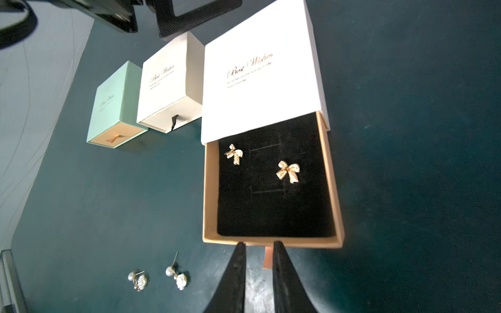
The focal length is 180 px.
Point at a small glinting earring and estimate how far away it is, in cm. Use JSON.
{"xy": [235, 153], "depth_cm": 14.2}
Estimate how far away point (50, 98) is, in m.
0.501
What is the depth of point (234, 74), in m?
0.142
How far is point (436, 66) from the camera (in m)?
0.111
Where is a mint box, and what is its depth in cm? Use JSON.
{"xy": [113, 127], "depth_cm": 23.6}
